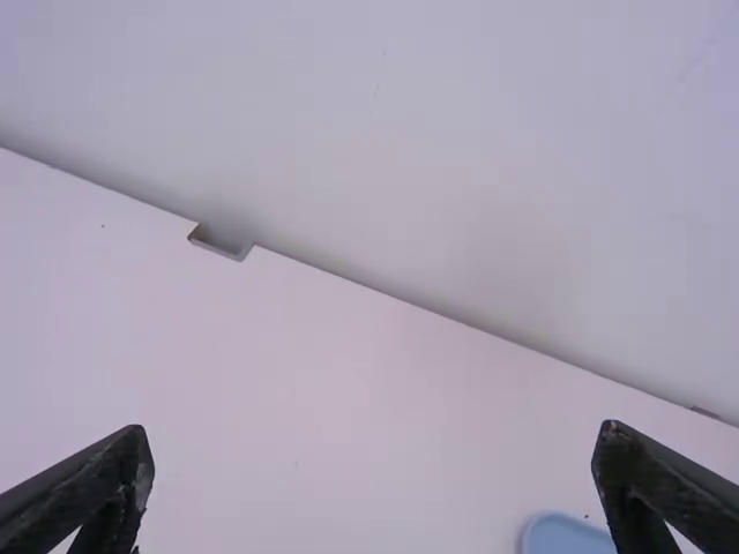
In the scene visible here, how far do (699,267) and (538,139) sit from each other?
0.191m

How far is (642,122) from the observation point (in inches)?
13.20

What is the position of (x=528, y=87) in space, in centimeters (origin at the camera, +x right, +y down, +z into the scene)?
(11.9, -14.8, 34.0)

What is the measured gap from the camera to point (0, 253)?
0.408 m

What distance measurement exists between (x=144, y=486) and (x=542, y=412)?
1.374 feet

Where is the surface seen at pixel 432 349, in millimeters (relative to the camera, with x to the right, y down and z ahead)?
(62, 68, 461)

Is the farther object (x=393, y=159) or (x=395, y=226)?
(x=395, y=226)

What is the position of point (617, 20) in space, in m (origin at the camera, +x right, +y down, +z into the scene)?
(0.164, -0.175, 0.299)

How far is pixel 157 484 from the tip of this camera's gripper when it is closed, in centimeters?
28.9

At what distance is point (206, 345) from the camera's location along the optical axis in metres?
0.399

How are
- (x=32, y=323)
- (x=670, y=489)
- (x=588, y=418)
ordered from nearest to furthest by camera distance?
1. (x=670, y=489)
2. (x=32, y=323)
3. (x=588, y=418)

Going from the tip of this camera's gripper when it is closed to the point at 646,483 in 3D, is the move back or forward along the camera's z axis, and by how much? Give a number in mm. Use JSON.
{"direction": "back", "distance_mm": 18}

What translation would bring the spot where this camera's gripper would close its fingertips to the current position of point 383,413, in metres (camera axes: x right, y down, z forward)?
(0.011, 0.081, 0.304)

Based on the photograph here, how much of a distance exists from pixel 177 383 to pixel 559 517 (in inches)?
13.03

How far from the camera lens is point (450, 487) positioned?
369 mm

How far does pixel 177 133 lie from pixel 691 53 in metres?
0.438

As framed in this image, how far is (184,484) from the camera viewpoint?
321 mm

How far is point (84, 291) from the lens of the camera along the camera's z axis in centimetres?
40.4

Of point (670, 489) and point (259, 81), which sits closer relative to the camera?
point (670, 489)

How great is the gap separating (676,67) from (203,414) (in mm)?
428

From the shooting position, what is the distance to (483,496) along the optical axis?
0.371 m

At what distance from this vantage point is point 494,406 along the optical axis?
43.2 centimetres

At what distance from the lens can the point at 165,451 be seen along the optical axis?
13.10 inches

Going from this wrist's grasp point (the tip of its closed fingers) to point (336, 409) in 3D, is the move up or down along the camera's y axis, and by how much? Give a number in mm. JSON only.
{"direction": "down", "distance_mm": 74}

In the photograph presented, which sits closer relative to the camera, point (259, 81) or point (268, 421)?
point (268, 421)

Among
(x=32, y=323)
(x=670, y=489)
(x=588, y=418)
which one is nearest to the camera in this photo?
(x=670, y=489)

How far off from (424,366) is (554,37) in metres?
0.295
